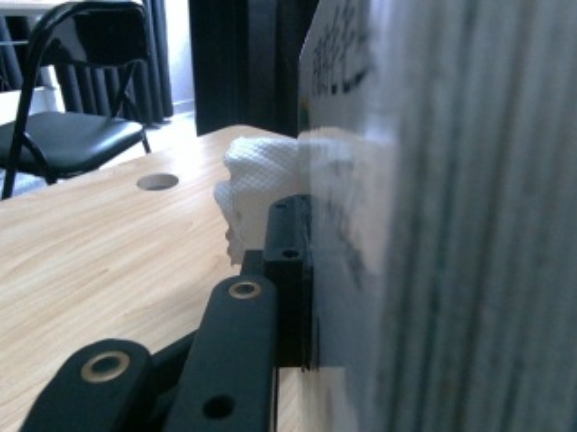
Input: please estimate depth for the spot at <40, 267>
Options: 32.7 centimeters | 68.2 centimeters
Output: 32.7 centimeters
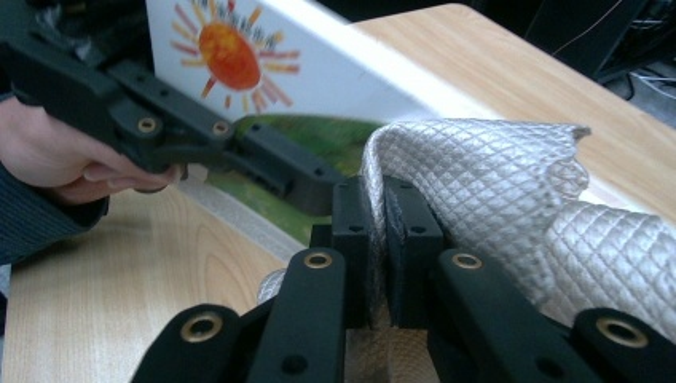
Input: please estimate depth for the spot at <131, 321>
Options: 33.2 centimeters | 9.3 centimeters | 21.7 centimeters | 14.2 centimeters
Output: 21.7 centimeters
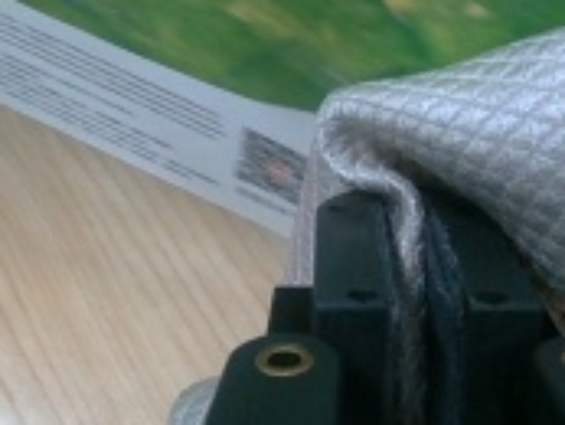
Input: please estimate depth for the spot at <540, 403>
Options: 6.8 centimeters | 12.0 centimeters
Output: 6.8 centimeters
